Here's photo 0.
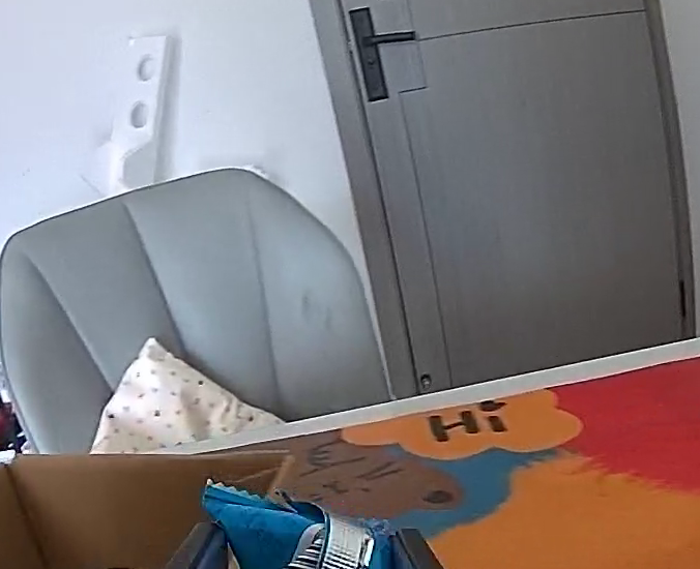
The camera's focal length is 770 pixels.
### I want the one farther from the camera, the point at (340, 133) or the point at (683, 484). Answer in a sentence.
The point at (340, 133) is the more distant one.

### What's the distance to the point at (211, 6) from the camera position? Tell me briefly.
177.3 cm from the camera.

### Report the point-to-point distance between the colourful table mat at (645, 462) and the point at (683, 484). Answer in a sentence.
The distance is about 3.3 cm.

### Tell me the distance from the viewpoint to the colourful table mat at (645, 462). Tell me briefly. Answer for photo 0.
Depth: 41.2 cm.

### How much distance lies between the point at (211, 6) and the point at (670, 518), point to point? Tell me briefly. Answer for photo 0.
Around 169.5 cm, point to point.

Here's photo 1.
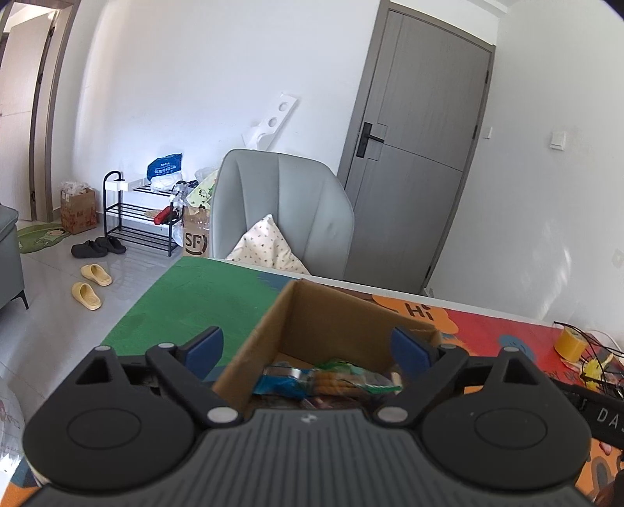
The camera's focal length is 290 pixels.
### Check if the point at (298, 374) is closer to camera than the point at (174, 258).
Yes

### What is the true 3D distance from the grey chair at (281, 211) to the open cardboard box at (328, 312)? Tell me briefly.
Roughly 63.9 cm in a straight line.

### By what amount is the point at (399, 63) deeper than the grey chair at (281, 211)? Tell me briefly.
Roughly 55.9 cm.

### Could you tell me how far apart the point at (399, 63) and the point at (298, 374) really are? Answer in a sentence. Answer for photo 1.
The distance is about 186.9 cm.

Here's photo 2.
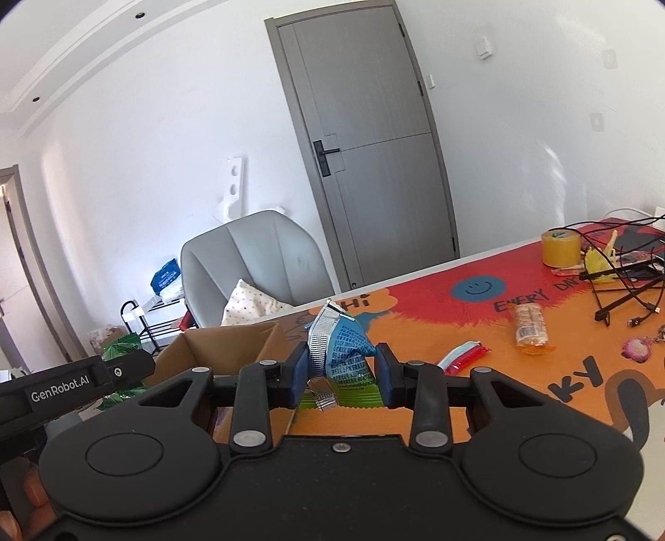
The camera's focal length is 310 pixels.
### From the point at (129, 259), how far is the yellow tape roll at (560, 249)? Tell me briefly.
Approximately 243.2 cm.

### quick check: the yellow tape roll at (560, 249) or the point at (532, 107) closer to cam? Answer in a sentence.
It looks like the yellow tape roll at (560, 249) is nearer.

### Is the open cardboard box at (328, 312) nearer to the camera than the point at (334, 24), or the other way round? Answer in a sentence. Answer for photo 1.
That would be the open cardboard box at (328, 312).

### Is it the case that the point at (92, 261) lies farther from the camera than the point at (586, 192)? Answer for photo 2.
Yes

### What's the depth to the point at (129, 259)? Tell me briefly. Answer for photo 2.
190.4 cm, roughly.

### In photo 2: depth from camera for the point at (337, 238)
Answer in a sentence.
I'd estimate 195.6 cm.

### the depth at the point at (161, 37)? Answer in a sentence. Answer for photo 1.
The camera is 137.0 cm from the point at (161, 37).

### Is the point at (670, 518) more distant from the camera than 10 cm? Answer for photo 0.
Yes

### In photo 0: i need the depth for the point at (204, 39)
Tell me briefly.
Around 179.5 cm.

